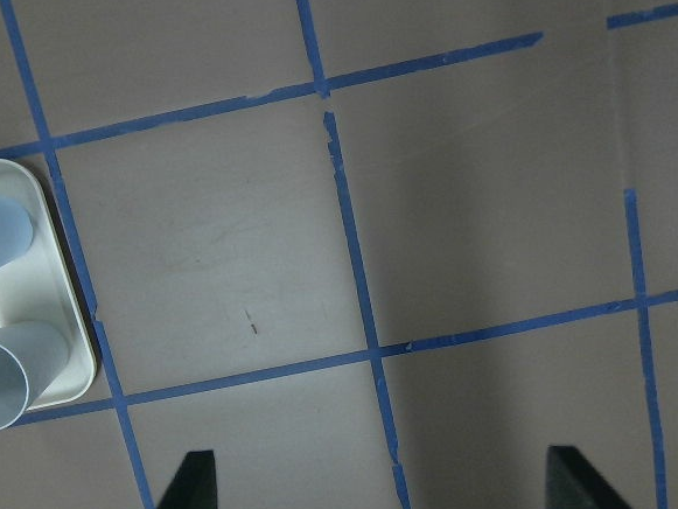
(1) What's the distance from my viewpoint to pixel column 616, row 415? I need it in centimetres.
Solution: 49.7
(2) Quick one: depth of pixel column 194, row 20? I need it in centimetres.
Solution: 44.6
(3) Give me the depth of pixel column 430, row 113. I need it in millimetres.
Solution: 456
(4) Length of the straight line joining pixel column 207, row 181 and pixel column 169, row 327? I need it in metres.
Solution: 0.137
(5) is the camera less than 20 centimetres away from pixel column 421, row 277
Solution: nope
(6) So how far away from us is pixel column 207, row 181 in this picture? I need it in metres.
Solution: 0.467
